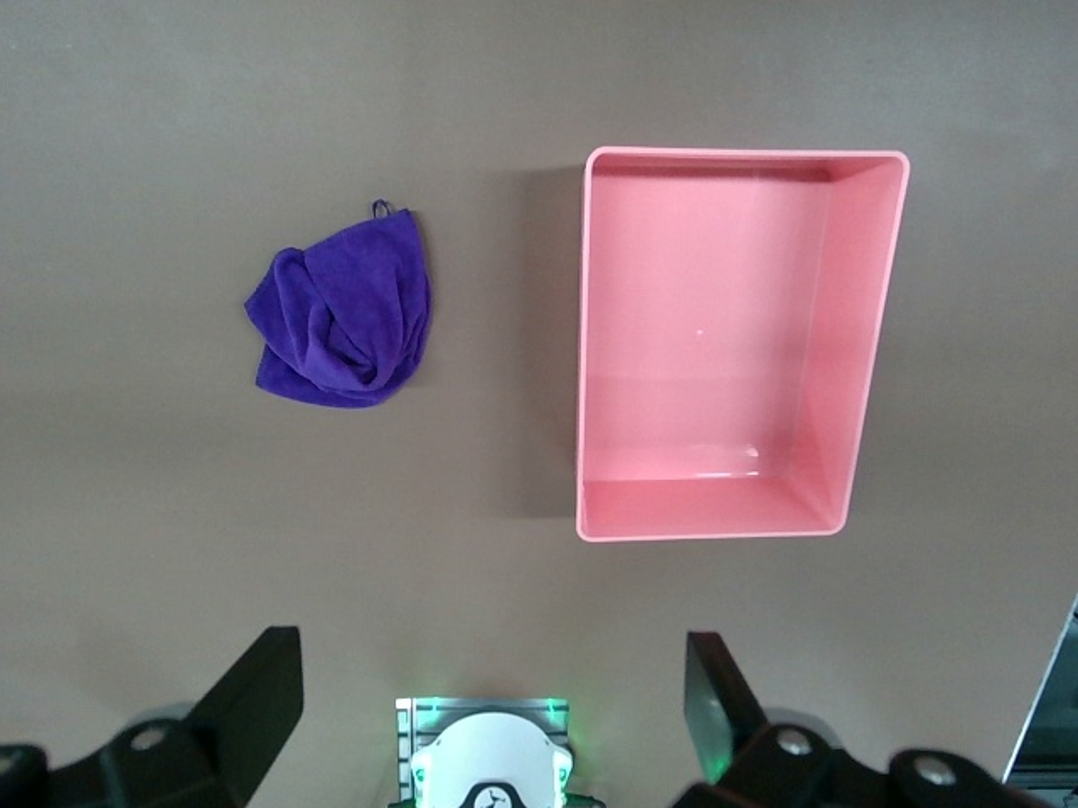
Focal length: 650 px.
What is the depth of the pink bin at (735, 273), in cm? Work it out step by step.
Real span ≈ 24.9 cm
Edges: (581, 342), (874, 349)
Apparent span = √((874 − 581)² + (349 − 342)²) = 293 px
Depth = focal length × real span ÷ apparent span = 650 × 24.9 ÷ 293 = 55.2 cm
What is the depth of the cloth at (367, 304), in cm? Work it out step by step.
Real span ≈ 15.8 cm
Edges: (254, 322), (430, 295)
Apparent span = √((430 − 254)² + (322 − 295)²) = 178 px
Depth = focal length × real span ÷ apparent span = 650 × 15.8 ÷ 178 = 57.7 cm
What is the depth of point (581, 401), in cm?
55.4
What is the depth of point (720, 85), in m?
0.541
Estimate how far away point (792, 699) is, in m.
0.771
